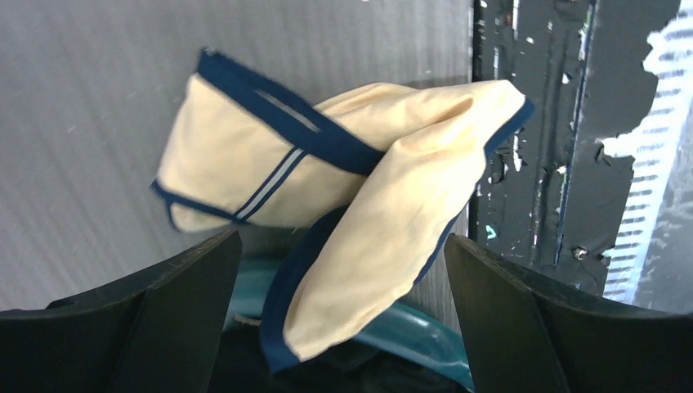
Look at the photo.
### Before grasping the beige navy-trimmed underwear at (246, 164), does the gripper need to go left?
Yes

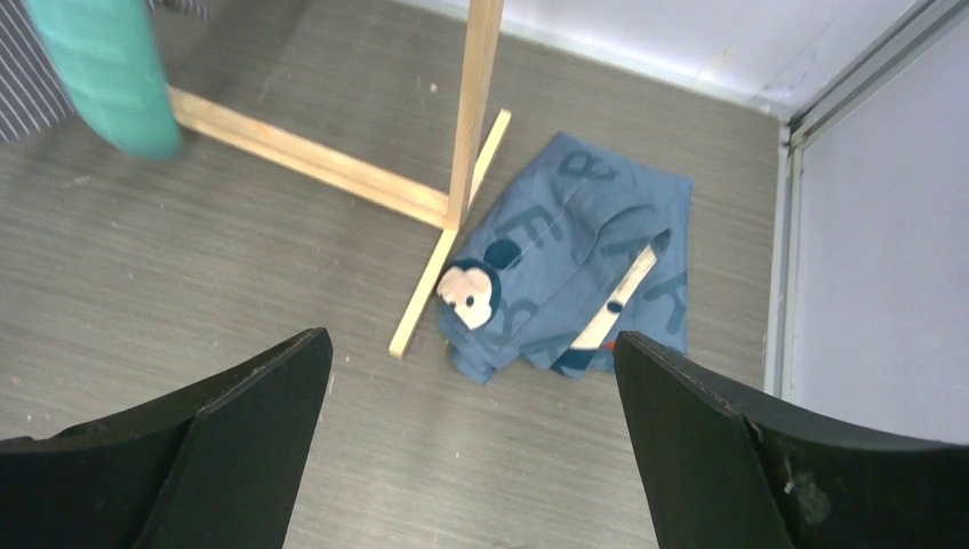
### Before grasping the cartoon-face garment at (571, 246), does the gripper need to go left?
No

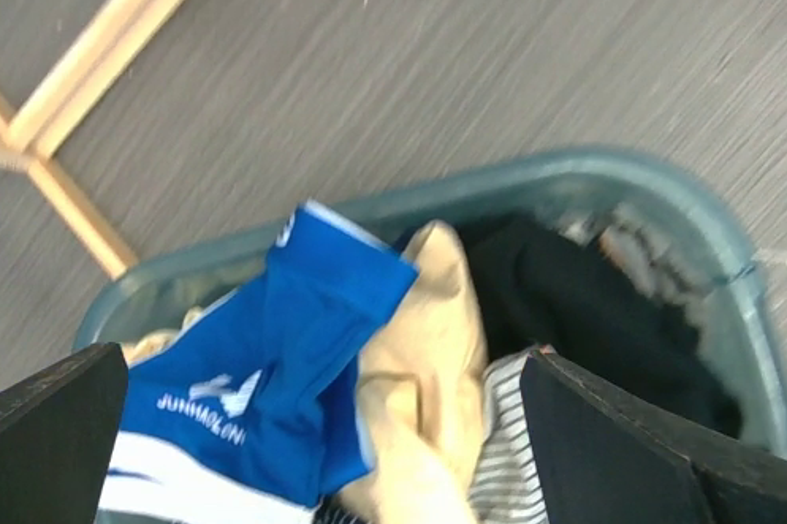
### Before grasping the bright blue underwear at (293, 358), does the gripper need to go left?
Yes

